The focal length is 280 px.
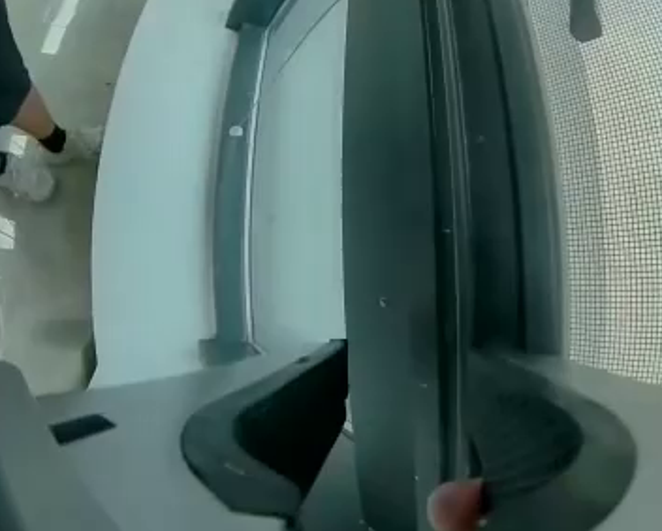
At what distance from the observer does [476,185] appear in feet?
0.322

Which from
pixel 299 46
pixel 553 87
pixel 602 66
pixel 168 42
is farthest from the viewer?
pixel 168 42

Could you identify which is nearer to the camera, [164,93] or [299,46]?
[299,46]

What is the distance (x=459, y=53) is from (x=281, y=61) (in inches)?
24.61

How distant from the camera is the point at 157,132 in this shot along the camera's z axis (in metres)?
0.670

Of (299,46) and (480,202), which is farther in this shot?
(299,46)

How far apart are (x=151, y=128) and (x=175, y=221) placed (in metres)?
0.251

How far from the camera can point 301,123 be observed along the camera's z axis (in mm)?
461

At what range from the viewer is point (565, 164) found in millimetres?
113

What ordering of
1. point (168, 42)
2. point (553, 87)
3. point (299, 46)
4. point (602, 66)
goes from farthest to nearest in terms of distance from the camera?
1. point (168, 42)
2. point (299, 46)
3. point (553, 87)
4. point (602, 66)

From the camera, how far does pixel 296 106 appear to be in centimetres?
48.2

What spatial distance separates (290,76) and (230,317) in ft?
1.871

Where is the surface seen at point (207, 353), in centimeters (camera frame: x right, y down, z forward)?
(-28.8, 20.6, 67.4)

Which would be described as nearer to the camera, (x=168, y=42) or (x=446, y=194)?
(x=446, y=194)

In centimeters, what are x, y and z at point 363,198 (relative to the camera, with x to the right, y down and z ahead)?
(1.6, -3.4, 14.4)

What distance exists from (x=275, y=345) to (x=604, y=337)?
56.2 centimetres

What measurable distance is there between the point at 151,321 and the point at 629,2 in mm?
933

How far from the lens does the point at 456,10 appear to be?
0.090 metres

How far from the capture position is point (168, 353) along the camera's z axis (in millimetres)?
719

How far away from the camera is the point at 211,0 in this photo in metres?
0.647

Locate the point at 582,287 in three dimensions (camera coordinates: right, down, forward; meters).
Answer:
(0.128, 0.018, 0.113)

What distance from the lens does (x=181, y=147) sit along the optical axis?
691 mm

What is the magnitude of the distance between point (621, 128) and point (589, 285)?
83 millimetres
